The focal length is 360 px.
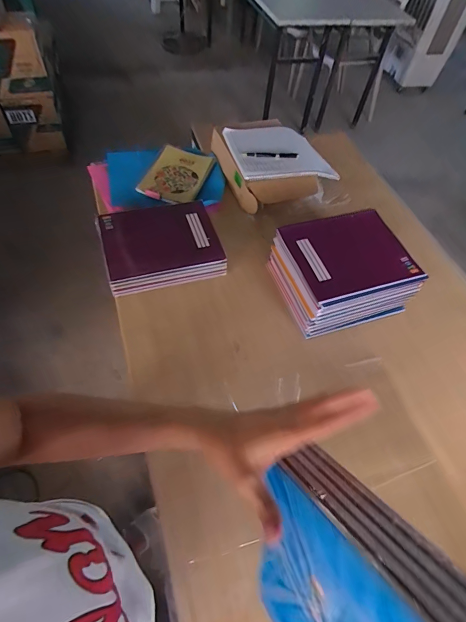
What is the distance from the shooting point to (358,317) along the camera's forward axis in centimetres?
77.5

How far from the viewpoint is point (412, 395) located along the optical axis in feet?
2.384

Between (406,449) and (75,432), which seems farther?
(406,449)

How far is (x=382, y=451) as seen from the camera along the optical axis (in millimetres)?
650

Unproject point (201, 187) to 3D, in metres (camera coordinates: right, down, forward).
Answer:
(-0.092, -0.356, 1.032)

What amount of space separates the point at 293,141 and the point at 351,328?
594mm

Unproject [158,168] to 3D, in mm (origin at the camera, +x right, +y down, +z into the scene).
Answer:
(-224, -429, 1080)

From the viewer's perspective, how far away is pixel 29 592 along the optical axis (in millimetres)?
204

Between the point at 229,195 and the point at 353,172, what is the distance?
18.26 inches

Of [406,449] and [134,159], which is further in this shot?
[134,159]

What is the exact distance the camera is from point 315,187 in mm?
983

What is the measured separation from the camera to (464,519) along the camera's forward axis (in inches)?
23.22

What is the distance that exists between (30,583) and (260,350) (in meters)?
0.556

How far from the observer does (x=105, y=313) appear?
2.106 meters

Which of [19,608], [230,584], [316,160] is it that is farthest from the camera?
[316,160]

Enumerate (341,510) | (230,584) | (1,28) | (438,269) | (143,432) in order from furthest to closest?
(1,28) > (438,269) > (230,584) > (143,432) > (341,510)

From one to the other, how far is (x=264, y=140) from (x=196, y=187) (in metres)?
0.238

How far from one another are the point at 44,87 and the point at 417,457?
2725 millimetres

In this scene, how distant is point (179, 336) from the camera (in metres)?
0.750

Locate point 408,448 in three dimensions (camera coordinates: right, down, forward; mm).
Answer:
(327, 256, 664)

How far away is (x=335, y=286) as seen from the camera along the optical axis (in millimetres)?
702

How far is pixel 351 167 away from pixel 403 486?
96.7cm

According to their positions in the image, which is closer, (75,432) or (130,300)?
(75,432)
